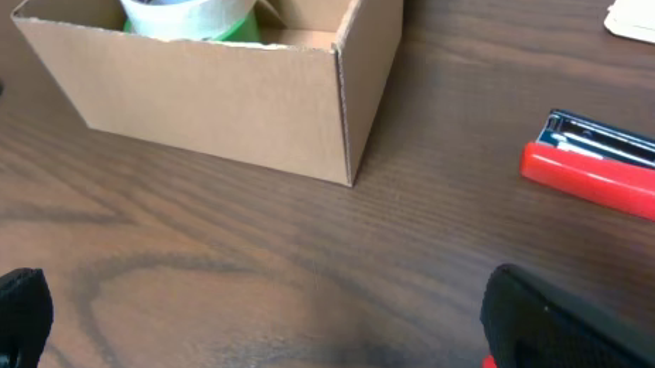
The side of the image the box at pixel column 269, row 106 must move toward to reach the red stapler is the right.
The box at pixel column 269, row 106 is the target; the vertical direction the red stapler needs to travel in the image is up.
